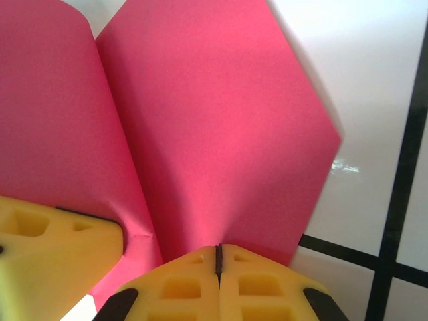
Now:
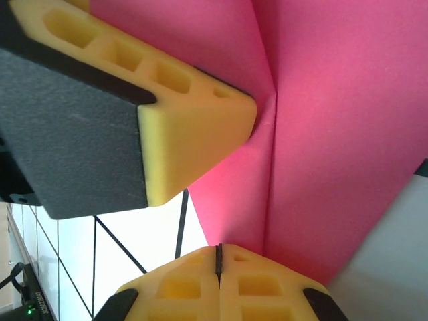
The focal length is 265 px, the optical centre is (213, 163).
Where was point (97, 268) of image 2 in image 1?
out of view
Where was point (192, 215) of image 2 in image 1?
hidden
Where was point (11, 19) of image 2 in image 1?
out of view
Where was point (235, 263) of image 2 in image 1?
on the gripper
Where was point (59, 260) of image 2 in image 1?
out of view
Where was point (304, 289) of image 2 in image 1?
on the gripper
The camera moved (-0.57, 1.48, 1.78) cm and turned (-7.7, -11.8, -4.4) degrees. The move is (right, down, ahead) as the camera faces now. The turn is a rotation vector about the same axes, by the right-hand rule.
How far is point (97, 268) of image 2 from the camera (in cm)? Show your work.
Match in image 1: out of view, so can't triangulate
Depth by eye ≈ 21.0 cm
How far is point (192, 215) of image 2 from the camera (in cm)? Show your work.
Match in image 1: hidden, so can't triangulate
Depth by eye ≈ 11.8 cm
